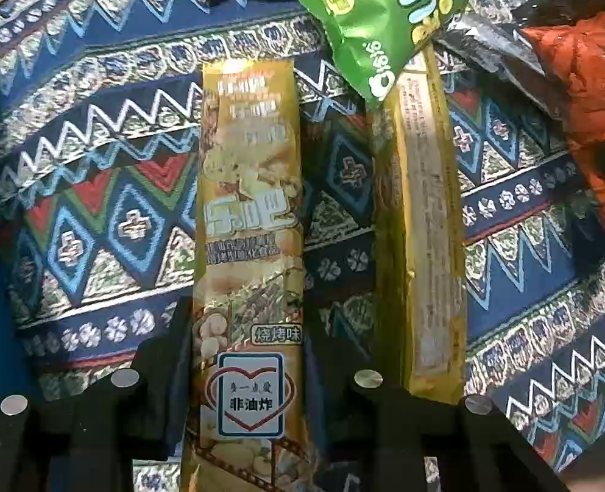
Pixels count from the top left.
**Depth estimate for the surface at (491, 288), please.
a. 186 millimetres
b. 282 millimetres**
a. 186 millimetres

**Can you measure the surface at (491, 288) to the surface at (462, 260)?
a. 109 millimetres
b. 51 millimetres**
b. 51 millimetres

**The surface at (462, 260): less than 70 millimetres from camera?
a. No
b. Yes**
a. No

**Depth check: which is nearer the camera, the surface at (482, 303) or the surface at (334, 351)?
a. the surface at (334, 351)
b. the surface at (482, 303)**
a. the surface at (334, 351)

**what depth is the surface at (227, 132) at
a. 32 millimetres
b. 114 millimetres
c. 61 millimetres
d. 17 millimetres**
b. 114 millimetres

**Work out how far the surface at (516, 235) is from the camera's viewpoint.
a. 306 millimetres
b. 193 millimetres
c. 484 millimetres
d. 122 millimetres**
b. 193 millimetres

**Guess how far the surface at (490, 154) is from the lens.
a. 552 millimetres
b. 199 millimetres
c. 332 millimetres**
b. 199 millimetres

